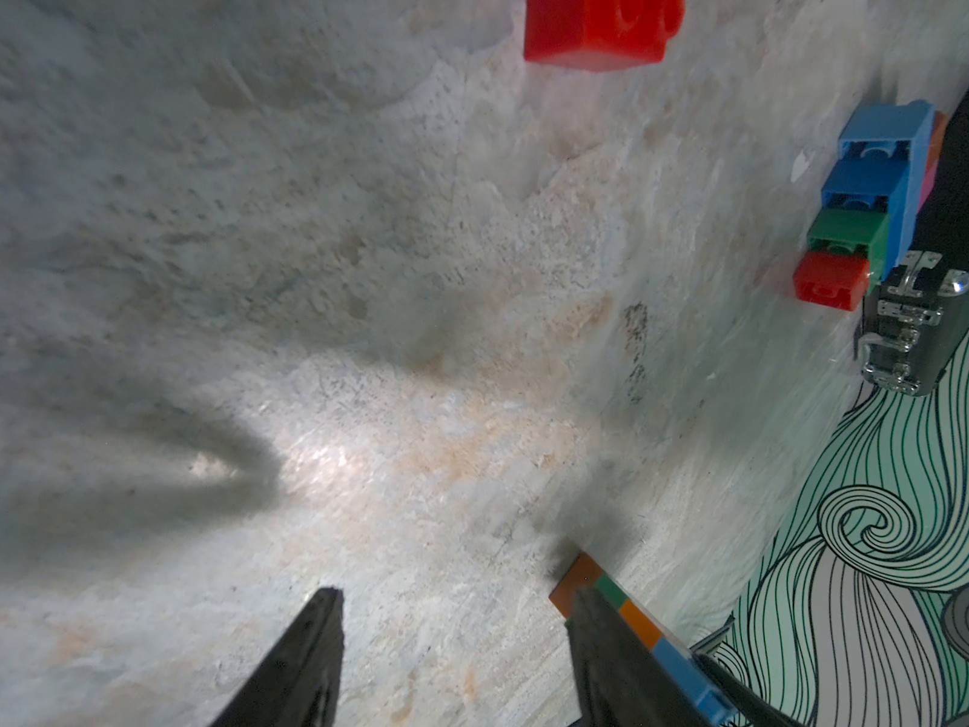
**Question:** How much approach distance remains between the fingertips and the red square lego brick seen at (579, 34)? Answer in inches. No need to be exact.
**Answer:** 2 inches

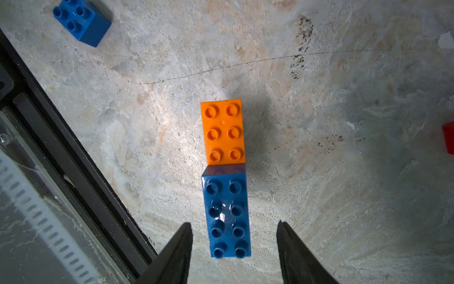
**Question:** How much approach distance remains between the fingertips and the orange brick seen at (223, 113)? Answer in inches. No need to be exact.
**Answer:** 2 inches

